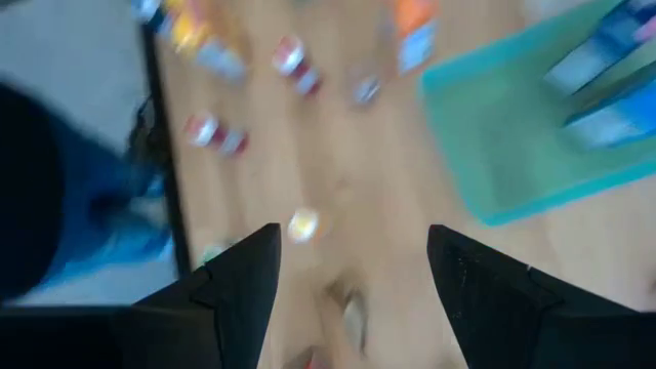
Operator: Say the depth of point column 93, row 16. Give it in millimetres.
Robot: 1642
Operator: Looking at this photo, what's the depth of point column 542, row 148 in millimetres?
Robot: 395
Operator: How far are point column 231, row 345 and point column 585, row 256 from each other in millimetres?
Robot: 446
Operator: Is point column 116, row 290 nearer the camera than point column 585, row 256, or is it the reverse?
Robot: point column 585, row 256
